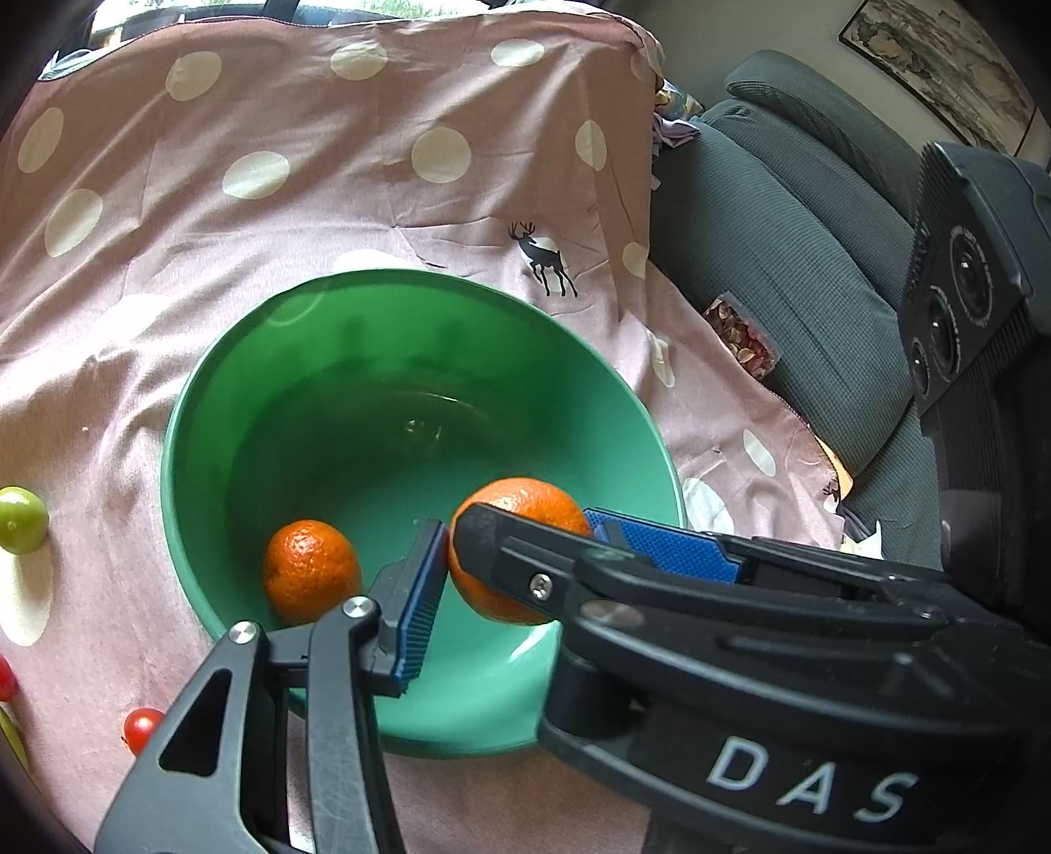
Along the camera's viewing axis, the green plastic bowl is 209 mm out.
